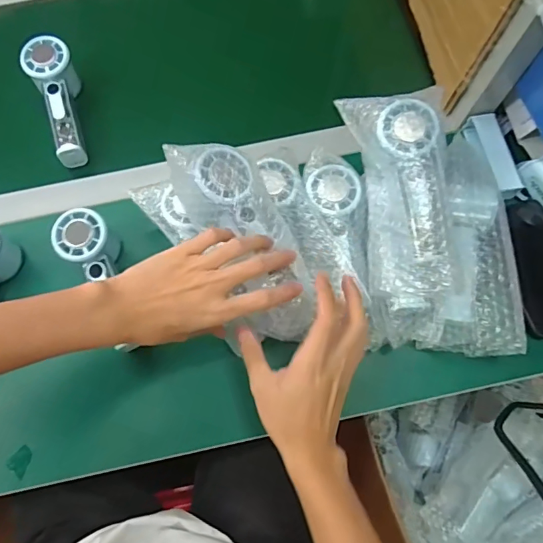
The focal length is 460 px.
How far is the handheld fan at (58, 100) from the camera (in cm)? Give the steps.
Edge pixels: (36, 36), (86, 164)
Physical size ≈ 17.1 cm
Size in pixels = √((86 - 36)² + (164 - 36)²) = 137 px
Distance from the camera = focal length × physical size / size in pixels = 460 × 17.1 / 137 = 57.4 cm
